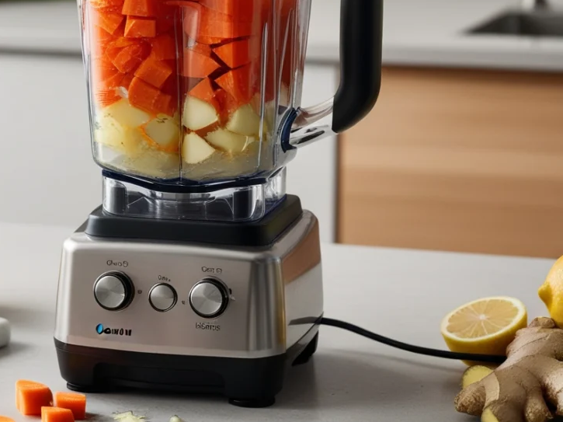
Say the depth of the halved lemon at x=484, y=325. No need to be exact.
1.5m
How much is the distance from the blender at x=206, y=132 to the halved lemon at x=484, y=325? No need to be exact.
0.3m
Compute the depth of the surface at x=286, y=68 in camera coordinates. No need to be exact.
1.5m
